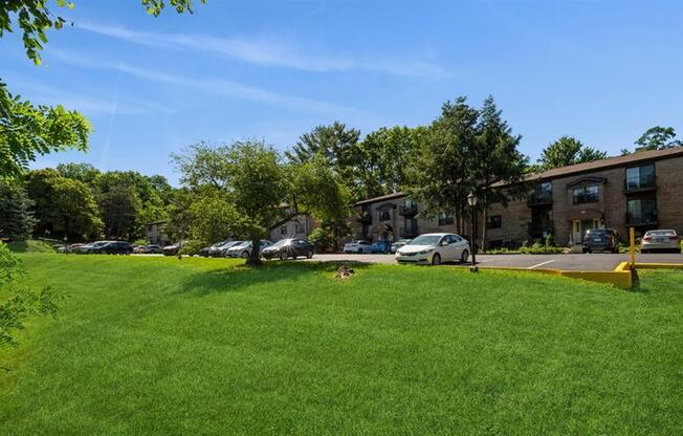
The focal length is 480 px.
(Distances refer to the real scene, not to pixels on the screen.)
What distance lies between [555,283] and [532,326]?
3.37 meters

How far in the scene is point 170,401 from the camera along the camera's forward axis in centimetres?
665

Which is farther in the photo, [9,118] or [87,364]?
[87,364]

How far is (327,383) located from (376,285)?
578cm

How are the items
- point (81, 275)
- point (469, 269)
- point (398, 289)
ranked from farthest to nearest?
point (81, 275) → point (469, 269) → point (398, 289)

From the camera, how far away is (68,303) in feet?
48.1

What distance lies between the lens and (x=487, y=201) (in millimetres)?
38531

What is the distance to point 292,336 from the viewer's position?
8.88m

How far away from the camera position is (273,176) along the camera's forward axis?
64.1 feet

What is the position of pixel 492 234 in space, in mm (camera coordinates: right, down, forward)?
(14144, 1517, 44656)

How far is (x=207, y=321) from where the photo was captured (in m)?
10.5

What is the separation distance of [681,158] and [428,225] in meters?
22.9

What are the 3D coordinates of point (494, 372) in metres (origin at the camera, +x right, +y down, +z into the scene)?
(2.16, 2.17, 6.73)

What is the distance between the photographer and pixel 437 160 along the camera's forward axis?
38312mm

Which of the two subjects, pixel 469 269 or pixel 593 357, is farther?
pixel 469 269

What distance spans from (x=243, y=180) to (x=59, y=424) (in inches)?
542

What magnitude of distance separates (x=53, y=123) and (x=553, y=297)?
9.60m

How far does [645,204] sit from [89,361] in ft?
125

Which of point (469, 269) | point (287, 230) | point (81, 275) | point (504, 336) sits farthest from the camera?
point (287, 230)

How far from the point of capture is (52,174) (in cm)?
7188

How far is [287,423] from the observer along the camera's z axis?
19.1 feet

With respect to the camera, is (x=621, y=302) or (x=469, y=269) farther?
(x=469, y=269)

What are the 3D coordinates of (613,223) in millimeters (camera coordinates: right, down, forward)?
(20956, 444, 36844)
